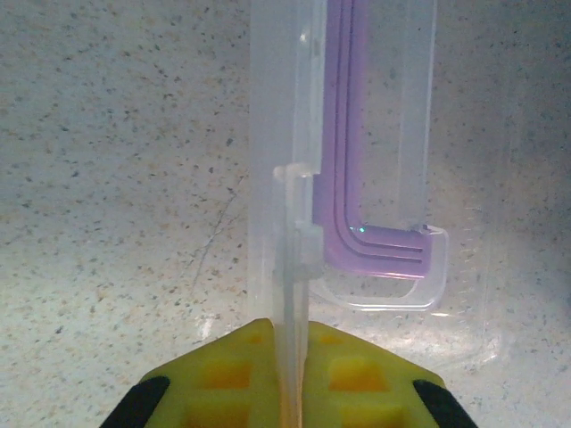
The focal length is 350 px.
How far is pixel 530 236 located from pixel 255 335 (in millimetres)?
185

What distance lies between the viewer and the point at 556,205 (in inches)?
7.53

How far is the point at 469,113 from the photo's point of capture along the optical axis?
186 mm

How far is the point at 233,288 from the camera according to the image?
20.5 centimetres

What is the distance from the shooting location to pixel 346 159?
177mm

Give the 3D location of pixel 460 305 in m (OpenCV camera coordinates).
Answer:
(0.102, 0.054, 0.201)

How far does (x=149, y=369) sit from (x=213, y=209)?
0.110 metres

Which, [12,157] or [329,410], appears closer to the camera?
[329,410]

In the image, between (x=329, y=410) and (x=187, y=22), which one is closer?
(x=329, y=410)

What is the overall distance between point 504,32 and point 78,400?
33.0 centimetres

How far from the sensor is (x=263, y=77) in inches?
7.15

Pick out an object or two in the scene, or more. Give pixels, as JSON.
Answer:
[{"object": "clear lid", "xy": [281, 134]}]

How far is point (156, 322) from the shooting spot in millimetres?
210

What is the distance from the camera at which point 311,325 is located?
3.35 inches

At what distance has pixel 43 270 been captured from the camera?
20.9cm

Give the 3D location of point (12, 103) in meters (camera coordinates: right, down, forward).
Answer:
(-0.155, -0.062, 0.195)

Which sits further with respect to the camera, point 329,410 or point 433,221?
point 433,221

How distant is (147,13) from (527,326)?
0.913 ft
